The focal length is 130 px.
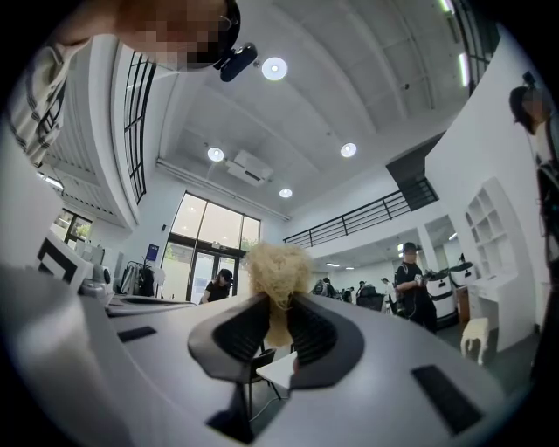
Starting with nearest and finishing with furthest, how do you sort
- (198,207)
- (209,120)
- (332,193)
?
(209,120) < (198,207) < (332,193)

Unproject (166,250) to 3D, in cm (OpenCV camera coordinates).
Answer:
(-346.0, 69.1, 322.7)

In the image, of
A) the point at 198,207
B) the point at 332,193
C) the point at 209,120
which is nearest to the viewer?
the point at 209,120

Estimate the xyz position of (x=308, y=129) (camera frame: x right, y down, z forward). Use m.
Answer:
(0.909, -3.196, 3.695)

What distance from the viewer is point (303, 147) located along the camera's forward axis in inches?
168.44

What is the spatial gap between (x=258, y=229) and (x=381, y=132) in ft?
20.80

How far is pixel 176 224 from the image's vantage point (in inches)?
142.18

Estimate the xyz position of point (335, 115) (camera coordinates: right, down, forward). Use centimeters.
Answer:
(175.7, -357.8, 330.2)

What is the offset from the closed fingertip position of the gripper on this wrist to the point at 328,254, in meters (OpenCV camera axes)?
(1.643, 0.879, 4.210)

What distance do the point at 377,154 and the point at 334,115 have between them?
1975mm

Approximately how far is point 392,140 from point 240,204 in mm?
6343

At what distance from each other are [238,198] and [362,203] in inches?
177.05

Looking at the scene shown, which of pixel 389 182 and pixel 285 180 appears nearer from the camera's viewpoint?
pixel 389 182

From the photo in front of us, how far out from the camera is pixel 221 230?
462.6cm

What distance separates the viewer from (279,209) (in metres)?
6.46

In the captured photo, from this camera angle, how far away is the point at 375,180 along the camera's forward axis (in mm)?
3881

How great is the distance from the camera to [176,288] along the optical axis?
3.08 m

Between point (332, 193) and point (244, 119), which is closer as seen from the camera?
point (244, 119)

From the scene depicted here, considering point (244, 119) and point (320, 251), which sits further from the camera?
point (320, 251)

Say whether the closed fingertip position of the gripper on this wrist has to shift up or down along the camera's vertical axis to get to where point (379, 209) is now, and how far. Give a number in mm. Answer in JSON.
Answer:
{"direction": "up", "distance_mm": 630}

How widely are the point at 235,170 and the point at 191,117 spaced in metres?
2.31

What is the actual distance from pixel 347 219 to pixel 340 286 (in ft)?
14.21

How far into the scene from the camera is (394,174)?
11.303 feet

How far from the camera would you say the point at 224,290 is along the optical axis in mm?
1809

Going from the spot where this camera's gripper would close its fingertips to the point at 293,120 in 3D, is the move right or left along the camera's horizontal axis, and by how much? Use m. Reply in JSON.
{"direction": "right", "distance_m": 0.414}

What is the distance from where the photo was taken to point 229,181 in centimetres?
494.2

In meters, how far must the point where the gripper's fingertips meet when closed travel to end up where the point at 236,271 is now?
4.94
